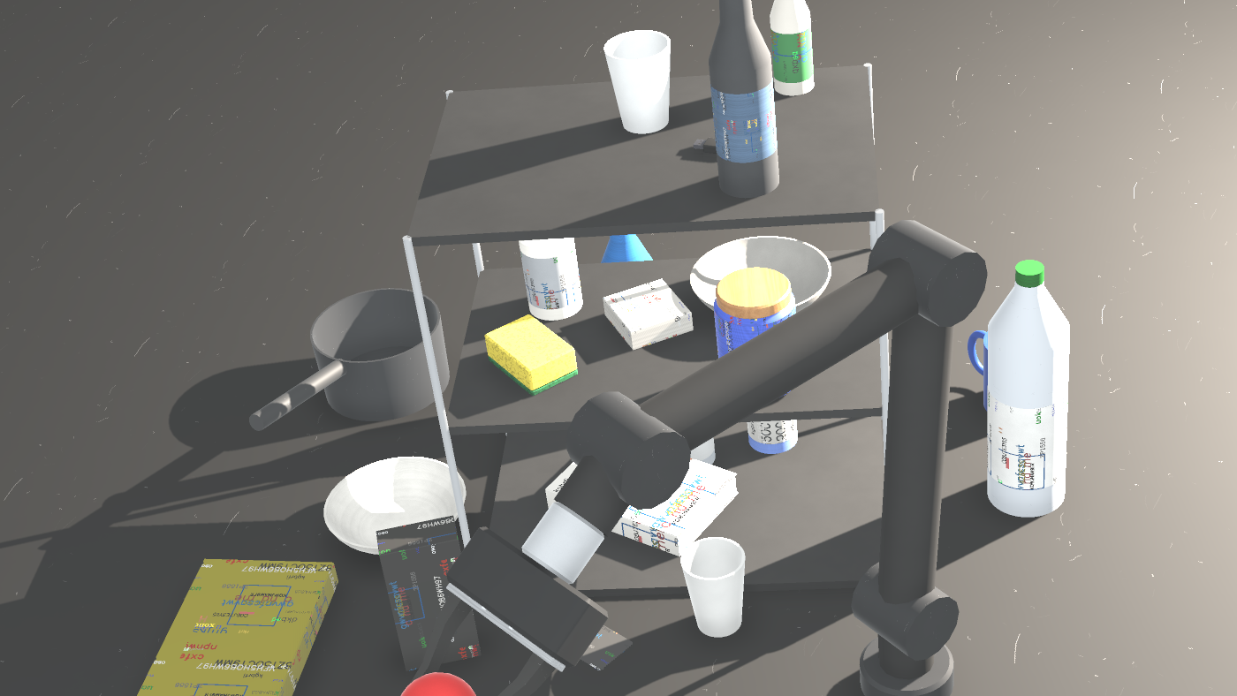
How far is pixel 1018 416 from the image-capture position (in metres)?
2.141

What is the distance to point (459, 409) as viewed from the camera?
2.085 meters

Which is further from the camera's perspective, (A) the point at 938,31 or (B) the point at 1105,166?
(A) the point at 938,31

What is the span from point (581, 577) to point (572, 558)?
592 mm

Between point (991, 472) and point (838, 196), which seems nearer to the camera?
point (838, 196)

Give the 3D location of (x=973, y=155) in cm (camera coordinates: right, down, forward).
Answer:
(52.7, -28.6, 289.4)

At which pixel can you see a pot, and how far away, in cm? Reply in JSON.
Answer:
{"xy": [369, 339], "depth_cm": 262.3}

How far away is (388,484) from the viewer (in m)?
2.368

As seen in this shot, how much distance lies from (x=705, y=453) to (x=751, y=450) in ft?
0.213

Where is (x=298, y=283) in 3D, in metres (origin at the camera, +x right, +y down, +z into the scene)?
(-0.461, -0.094, 2.803)

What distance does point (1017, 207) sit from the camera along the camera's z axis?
2.764 metres

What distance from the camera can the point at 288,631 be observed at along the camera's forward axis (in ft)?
7.053

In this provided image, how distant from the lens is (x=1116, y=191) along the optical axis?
277.1 cm

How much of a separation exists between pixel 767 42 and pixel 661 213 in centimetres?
142.6

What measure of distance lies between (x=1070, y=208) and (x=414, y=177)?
3.262 ft

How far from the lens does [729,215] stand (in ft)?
6.219

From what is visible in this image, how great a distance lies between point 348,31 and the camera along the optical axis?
348.6 cm

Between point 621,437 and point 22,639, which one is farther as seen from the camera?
point 22,639
